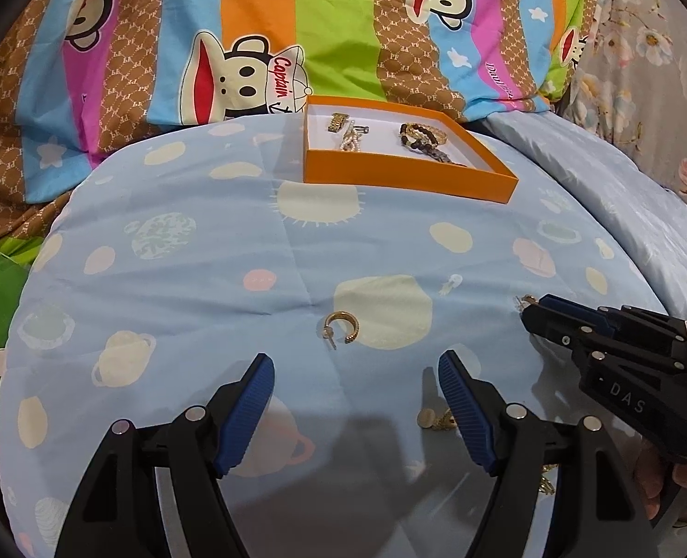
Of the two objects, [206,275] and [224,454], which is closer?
[224,454]

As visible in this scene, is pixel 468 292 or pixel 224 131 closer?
pixel 468 292

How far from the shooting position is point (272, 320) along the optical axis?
142mm

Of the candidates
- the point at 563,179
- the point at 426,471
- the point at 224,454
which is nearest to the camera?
the point at 224,454

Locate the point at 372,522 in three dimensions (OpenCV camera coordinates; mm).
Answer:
(10, 98, 83)

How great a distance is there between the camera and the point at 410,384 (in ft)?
0.41

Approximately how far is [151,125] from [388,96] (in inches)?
15.76

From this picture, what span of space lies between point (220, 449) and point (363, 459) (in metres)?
0.06

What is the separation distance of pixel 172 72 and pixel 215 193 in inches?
12.49

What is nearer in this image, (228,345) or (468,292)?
(228,345)

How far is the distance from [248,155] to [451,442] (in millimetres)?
279

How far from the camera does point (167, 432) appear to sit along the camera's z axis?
6.8 cm

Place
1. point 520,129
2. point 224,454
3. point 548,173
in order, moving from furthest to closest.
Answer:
point 520,129, point 548,173, point 224,454

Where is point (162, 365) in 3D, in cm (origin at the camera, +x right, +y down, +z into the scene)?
(-9.0, 4.2, 11.6)

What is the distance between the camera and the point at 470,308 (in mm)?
159

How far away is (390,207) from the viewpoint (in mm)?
213

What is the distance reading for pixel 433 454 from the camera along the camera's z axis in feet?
0.34

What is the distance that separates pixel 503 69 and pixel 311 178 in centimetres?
68.5

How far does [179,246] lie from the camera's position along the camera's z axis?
0.17 meters

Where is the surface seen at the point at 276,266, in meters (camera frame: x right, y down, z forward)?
(-0.039, -0.007, 0.165)

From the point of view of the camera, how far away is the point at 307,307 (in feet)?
0.49

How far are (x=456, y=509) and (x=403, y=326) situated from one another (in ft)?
0.32

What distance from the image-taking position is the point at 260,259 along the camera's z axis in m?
0.17
